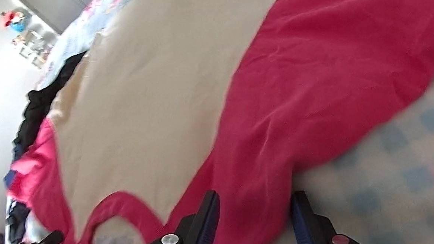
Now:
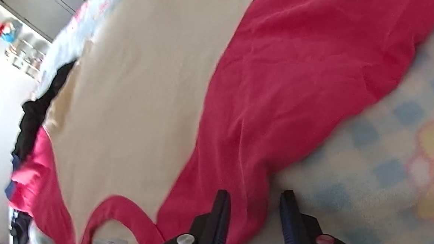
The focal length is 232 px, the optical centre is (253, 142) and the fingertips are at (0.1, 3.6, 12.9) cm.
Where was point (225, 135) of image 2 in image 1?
[248, 133]
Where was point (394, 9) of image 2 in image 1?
[422, 17]
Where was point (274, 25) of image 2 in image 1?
[300, 26]
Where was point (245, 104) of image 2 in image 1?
[275, 102]
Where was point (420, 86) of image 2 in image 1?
out of view
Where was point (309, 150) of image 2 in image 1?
[340, 151]
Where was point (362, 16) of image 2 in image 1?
[391, 22]
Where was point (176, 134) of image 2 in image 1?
[194, 131]
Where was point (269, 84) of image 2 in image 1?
[299, 85]
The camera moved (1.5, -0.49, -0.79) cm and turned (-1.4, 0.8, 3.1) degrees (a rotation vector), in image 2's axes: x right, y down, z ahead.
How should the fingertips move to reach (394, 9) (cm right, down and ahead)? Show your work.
In image 1: (422, 17)
Lens distortion: too large to triangulate
Depth ≈ 12.0 cm
Right of the camera ≈ 9.9 cm
Down from the camera ≈ -9.3 cm
Offset = (right, down, depth) - fingertips = (9.9, -9.3, 12.0) - (0.1, 3.6, 12.9) = (9.8, -12.9, -0.9) cm
Between the fingers? no
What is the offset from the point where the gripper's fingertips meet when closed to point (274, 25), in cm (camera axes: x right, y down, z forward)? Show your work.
In image 1: (300, 26)
Lens distortion: too large to triangulate
Depth ≈ 17.2 cm
Right of the camera ≈ 1.7 cm
Down from the camera ≈ -9.5 cm
Offset = (right, down, depth) - fingertips = (1.7, -9.5, 17.2) - (0.1, 3.6, 12.9) = (1.6, -13.1, 4.3) cm
Between the fingers? no
